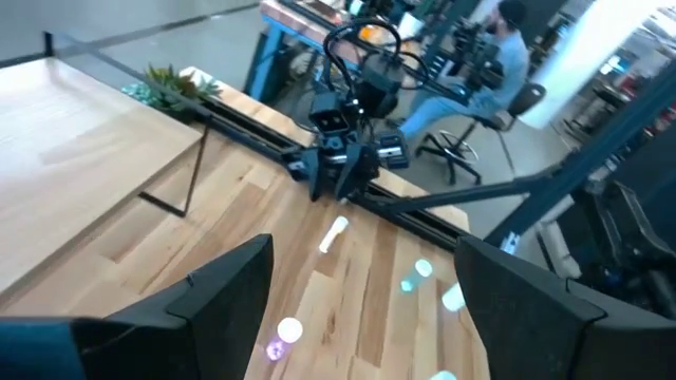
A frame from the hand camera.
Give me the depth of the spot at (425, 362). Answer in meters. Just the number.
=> 0.49
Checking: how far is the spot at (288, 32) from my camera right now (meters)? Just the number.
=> 1.54
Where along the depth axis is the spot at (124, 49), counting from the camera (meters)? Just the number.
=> 2.30
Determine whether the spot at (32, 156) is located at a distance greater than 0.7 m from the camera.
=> no
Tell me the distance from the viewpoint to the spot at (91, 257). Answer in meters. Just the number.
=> 0.40
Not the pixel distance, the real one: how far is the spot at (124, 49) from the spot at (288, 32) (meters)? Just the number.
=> 1.47
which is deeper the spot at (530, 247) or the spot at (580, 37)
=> spot at (580, 37)
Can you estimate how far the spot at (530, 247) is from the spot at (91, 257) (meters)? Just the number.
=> 2.99
